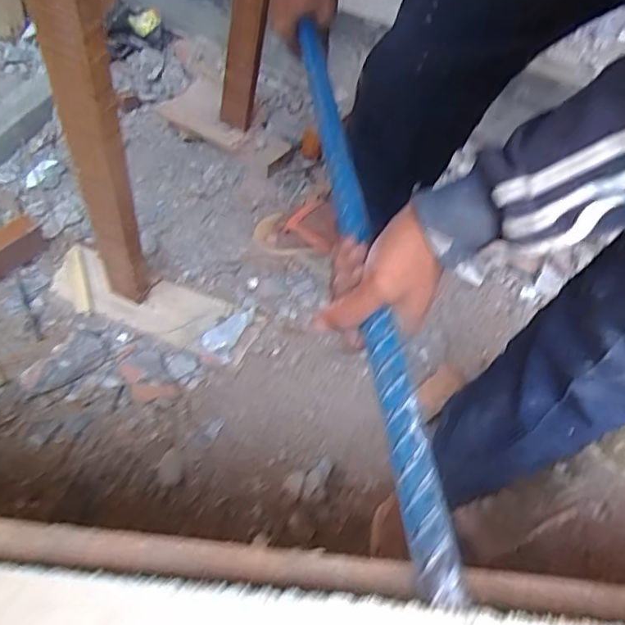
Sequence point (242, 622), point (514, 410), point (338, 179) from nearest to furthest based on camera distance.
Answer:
point (242, 622) → point (338, 179) → point (514, 410)

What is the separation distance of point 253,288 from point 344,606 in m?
0.64

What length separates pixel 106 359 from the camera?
71.2 cm

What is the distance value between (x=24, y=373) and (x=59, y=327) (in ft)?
0.27

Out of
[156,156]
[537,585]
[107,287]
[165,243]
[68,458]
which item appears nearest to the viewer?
[537,585]

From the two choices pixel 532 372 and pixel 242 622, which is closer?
pixel 242 622

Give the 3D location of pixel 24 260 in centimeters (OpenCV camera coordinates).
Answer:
(-42.7, -7.7, 75.1)

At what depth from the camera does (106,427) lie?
66.7cm

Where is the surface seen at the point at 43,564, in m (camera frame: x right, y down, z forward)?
(-0.122, 0.114, 0.232)

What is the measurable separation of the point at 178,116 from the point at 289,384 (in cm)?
60.5

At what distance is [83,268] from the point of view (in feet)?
2.57

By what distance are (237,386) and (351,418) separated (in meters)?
0.17

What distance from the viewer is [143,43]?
109.1 cm

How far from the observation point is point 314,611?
234mm

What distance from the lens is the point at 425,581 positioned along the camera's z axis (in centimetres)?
25.4

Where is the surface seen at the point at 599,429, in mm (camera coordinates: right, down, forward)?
(220, 90, 426)

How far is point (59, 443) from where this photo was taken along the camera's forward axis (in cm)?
64.2

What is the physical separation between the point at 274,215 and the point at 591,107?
65.5 centimetres

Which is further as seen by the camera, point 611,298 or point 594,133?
point 611,298

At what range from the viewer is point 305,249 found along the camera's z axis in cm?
86.7

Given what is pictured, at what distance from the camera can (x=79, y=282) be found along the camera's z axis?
76.7 centimetres

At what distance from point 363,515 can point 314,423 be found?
13.4 cm

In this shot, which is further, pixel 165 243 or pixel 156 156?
pixel 156 156
